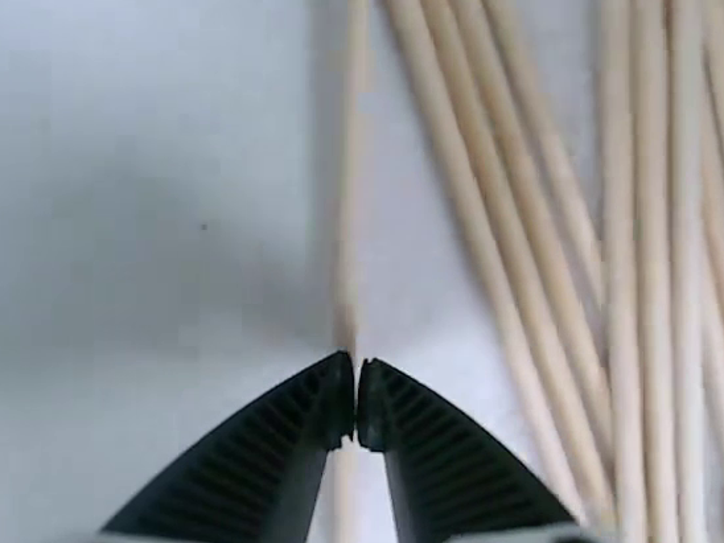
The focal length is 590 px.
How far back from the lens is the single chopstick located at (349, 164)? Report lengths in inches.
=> Its depth is about 5.0 inches.
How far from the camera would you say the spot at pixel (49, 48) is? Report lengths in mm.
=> Estimated at 118 millimeters.
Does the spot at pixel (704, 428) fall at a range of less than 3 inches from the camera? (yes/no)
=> No.
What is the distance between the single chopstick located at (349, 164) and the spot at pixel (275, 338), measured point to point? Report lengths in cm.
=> It comes to 4.1 centimeters.
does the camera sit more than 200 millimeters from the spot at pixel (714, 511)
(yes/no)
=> No.
